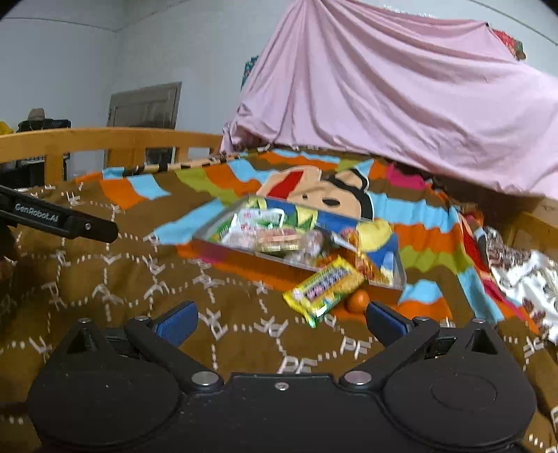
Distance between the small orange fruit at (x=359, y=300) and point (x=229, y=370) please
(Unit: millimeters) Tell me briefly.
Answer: Looks like 200 mm.
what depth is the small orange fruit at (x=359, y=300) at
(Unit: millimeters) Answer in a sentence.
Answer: It's 336 mm away.
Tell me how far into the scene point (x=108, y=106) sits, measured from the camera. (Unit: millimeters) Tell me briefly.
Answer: Looks like 1678 mm.
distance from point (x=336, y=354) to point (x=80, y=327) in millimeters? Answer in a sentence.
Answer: My estimate is 233 mm.
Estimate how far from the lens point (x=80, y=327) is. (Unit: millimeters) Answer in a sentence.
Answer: I'd say 68 mm.
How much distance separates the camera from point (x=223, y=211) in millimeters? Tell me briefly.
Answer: Around 513 mm.
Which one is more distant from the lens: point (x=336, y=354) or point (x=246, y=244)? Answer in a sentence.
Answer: Point (x=246, y=244) is the farther one.
